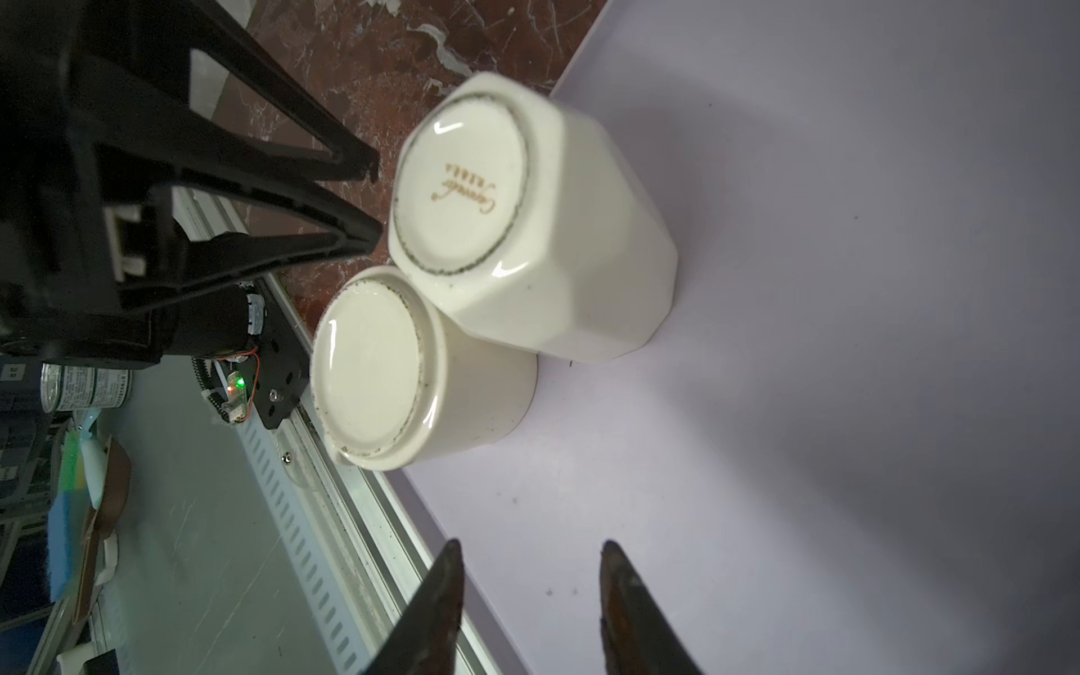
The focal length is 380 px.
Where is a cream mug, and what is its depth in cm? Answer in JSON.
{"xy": [530, 240], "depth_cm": 9.1}
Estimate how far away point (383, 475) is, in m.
0.246
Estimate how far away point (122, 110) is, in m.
0.082
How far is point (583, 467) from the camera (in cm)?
19.5
